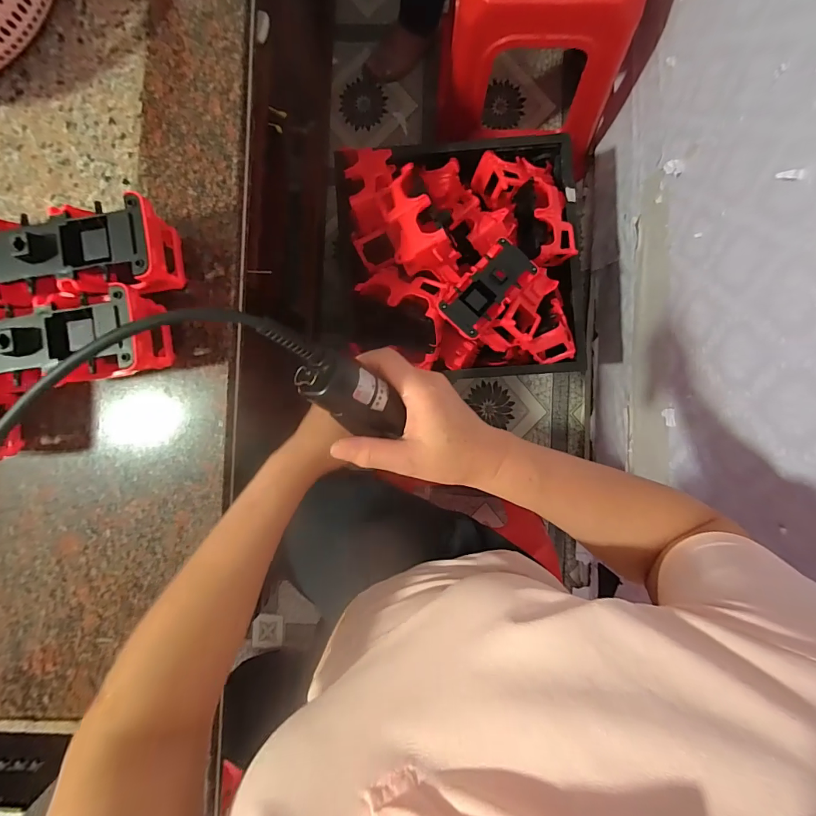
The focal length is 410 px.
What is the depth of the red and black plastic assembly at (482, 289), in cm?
62.6
